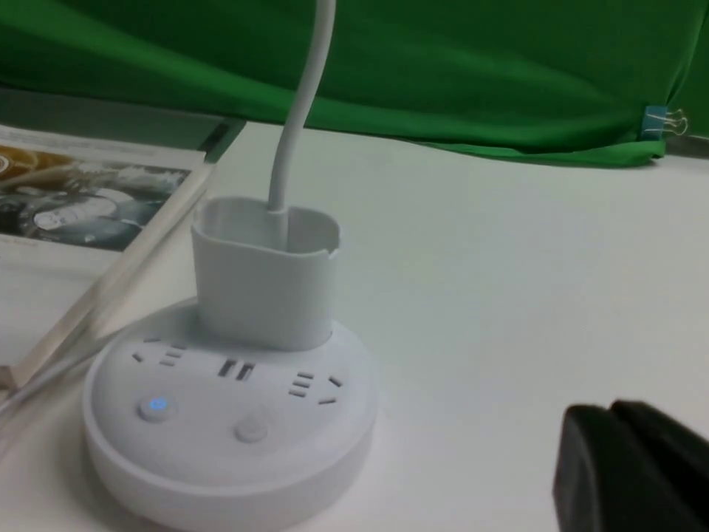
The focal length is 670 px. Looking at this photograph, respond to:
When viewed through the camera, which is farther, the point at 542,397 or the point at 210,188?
the point at 210,188

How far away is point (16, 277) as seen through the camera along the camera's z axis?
351mm

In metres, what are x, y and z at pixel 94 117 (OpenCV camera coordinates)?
(-0.243, -0.139, 0.634)

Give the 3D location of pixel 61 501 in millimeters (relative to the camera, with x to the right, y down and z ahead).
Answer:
(-122, 98, 280)

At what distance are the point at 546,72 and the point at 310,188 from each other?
256 millimetres

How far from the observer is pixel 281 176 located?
316 mm

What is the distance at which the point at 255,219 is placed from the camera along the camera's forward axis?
0.328m

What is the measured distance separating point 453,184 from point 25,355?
15.25 inches

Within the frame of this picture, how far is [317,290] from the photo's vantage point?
311 millimetres

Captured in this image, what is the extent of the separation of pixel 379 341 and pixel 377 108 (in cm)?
34.2

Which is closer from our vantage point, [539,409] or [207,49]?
[539,409]

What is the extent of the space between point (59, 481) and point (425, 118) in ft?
1.598

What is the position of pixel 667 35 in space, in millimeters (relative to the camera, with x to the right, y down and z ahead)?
(279, -205, 600)

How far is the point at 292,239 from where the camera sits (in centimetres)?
32.9

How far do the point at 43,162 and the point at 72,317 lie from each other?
0.585ft

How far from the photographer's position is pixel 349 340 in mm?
341

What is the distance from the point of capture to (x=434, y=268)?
0.467 meters

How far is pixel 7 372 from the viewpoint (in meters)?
0.292

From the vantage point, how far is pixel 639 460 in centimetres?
8.9

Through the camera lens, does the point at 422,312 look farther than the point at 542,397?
Yes

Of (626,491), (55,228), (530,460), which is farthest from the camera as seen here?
(55,228)

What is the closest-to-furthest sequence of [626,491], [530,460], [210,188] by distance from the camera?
[626,491], [530,460], [210,188]

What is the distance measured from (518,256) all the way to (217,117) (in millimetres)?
337
